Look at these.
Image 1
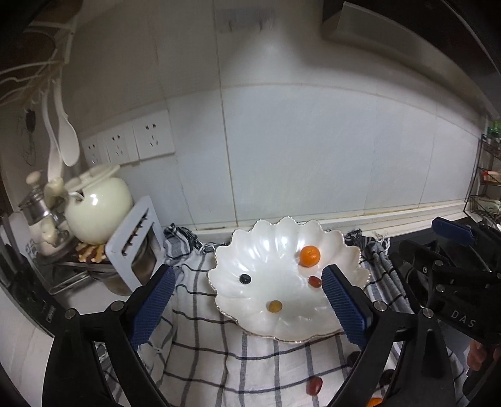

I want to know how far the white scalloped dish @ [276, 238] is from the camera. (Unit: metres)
Roughly 0.427m.

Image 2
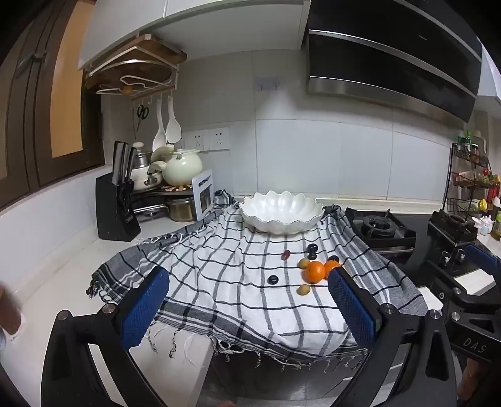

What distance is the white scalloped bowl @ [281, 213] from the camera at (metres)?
Roughly 0.712m.

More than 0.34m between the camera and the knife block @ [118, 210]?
Yes.

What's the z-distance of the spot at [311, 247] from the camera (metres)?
Roughly 0.473m.

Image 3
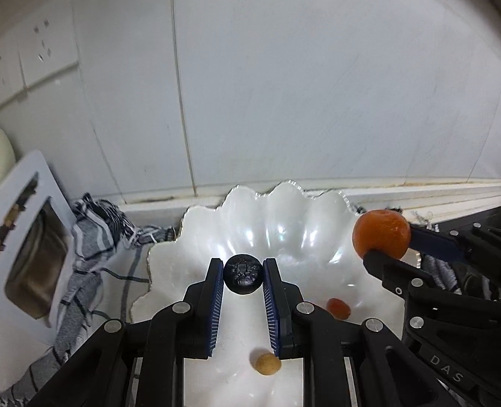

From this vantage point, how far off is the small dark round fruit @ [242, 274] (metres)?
Roughly 0.110m.

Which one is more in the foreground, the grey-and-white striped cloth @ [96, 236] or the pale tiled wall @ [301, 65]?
The pale tiled wall.

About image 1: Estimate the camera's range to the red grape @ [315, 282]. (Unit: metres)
Roughly 0.333m.

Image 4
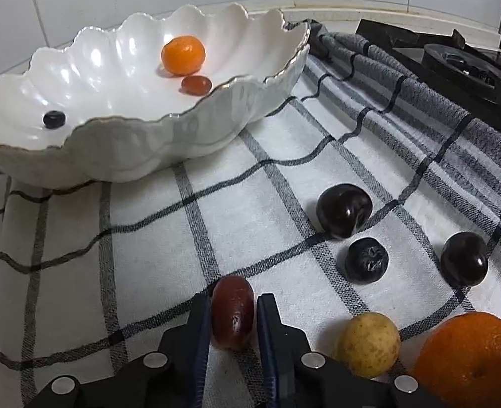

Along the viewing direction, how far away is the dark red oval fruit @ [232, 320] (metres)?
Roughly 0.111m.

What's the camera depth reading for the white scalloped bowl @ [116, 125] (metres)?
Roughly 0.113m.

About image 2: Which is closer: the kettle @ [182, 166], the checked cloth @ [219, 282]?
The checked cloth.

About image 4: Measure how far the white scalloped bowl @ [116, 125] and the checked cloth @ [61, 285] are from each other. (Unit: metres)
Roughly 0.090m.

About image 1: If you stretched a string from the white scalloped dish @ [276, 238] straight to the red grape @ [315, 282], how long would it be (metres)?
Roughly 0.136m.

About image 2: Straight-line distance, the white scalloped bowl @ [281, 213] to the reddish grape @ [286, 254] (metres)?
Roughly 0.269m.

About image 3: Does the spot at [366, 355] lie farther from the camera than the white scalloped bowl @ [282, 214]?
No.

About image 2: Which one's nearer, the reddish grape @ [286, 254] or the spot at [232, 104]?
The reddish grape @ [286, 254].

